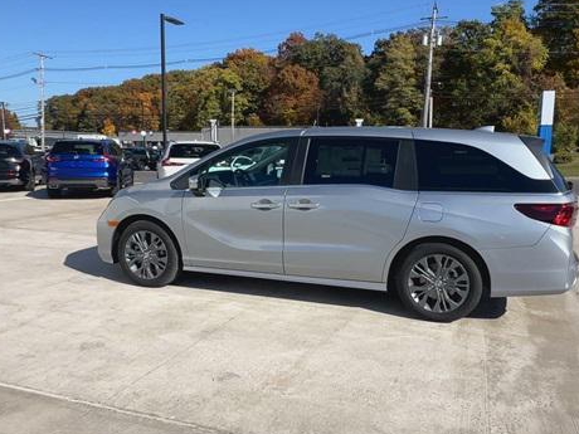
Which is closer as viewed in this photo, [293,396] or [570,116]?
[293,396]

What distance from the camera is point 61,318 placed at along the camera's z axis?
5.21 m

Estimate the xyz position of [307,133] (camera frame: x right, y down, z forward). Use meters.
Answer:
(0.18, -0.82, 5.60)

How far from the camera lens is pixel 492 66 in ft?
175

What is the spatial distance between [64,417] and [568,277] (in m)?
4.01

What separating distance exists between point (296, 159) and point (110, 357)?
2.45 m

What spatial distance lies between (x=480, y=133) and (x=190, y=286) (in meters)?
3.39

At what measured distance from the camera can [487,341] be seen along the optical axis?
466 cm

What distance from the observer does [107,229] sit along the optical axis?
638cm

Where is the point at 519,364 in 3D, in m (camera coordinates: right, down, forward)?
(1.74, 1.12, 4.21)

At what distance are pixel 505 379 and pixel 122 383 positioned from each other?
265cm

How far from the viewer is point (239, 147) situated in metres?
5.75

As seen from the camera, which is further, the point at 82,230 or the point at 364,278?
the point at 82,230

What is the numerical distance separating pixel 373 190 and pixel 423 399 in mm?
2099

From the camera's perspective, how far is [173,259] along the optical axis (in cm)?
608

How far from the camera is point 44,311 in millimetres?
5431

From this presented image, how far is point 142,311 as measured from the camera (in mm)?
5394

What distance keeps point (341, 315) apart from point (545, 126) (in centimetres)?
1379

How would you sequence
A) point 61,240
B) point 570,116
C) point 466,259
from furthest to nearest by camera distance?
point 570,116, point 61,240, point 466,259

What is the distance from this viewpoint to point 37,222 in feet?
35.6

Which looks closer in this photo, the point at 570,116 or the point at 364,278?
the point at 364,278

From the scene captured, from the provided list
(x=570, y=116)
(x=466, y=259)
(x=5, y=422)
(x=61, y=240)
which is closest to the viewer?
(x=5, y=422)

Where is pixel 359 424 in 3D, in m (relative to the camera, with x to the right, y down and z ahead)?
(0.41, 1.22, 3.34)
